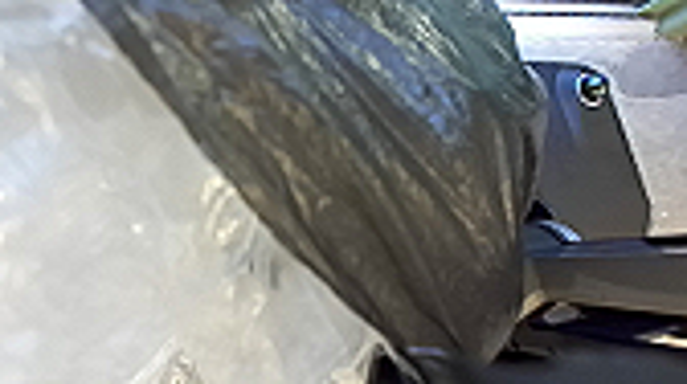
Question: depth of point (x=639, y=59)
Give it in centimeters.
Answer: 106.1

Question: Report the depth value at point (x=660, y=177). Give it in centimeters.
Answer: 101.1

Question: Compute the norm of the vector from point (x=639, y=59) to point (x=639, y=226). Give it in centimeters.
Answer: 80.3

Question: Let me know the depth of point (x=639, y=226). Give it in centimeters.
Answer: 53.3

